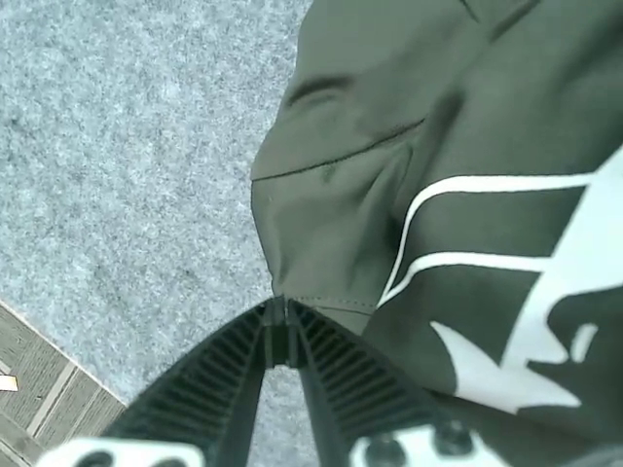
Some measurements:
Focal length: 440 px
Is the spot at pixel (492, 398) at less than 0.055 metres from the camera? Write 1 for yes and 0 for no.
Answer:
0
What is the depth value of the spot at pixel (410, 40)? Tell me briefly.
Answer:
About 0.154 metres.
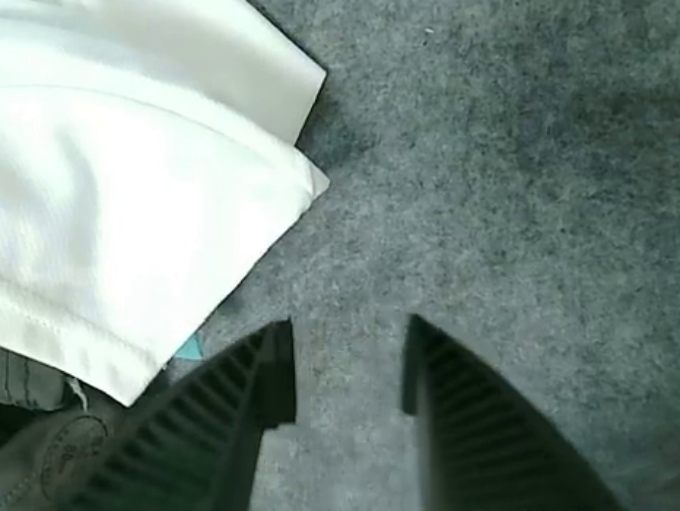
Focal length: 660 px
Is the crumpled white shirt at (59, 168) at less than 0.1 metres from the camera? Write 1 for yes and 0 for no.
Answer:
0
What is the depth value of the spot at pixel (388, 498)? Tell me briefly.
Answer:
About 0.254 metres.
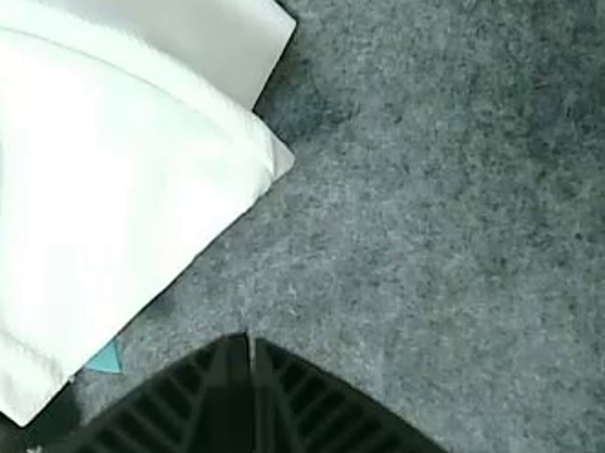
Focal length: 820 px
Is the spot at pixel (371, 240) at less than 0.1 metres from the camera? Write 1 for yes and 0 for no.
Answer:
0
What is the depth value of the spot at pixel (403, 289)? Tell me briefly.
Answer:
About 0.250 metres.
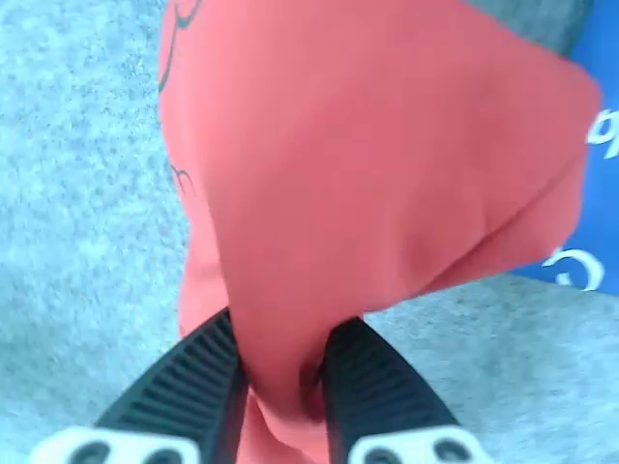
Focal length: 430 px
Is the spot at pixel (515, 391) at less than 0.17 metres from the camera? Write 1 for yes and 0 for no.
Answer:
0
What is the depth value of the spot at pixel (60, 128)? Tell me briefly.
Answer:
About 0.211 metres.
